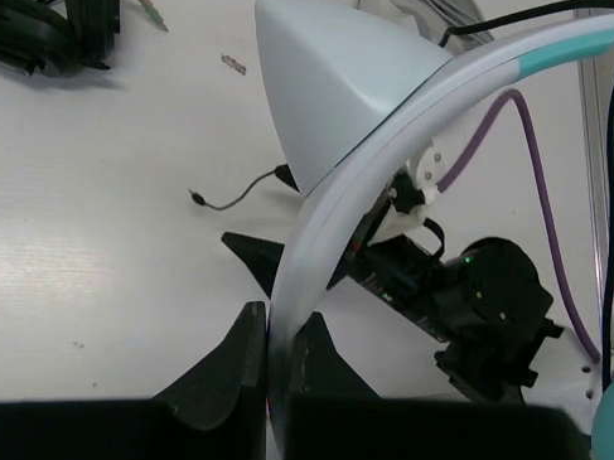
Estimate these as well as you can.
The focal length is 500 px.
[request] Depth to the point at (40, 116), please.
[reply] Around 47.6 centimetres
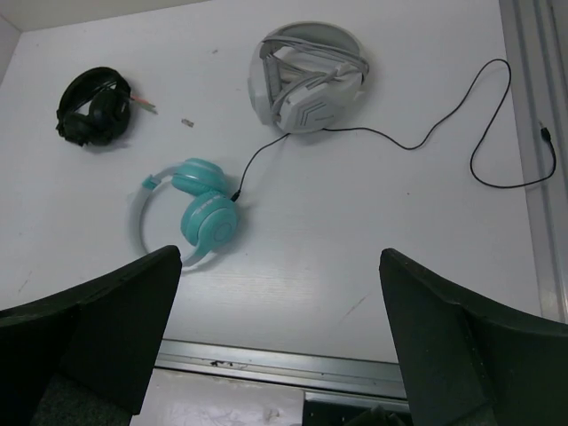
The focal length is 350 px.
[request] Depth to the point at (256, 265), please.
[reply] Around 53.7 centimetres
